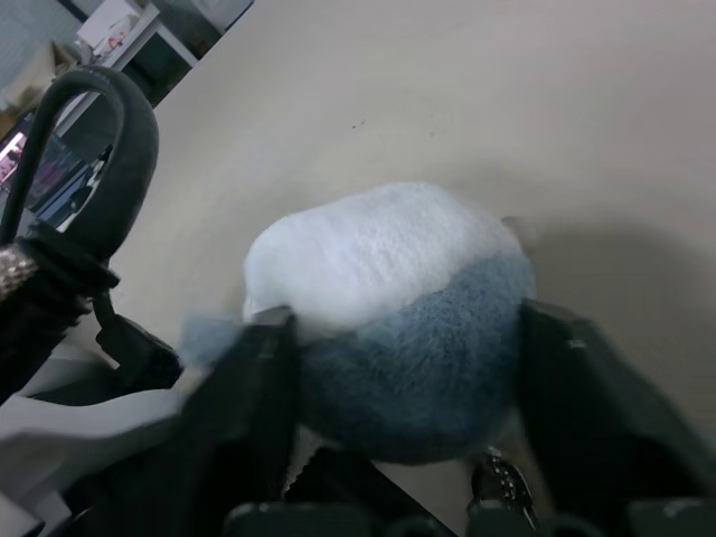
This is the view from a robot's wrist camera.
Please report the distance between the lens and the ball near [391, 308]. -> 0.085 meters
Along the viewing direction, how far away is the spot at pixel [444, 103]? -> 0.211 meters
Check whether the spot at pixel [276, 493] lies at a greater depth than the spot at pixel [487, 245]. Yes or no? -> No
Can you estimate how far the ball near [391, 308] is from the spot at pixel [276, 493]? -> 0.038 meters
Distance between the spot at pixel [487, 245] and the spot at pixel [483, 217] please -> 0.010 meters
